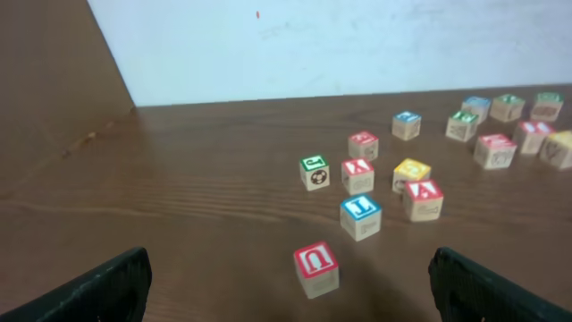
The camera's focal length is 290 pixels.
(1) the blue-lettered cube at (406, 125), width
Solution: 1.5 inches
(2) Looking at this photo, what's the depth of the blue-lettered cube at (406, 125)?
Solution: 16.3 inches
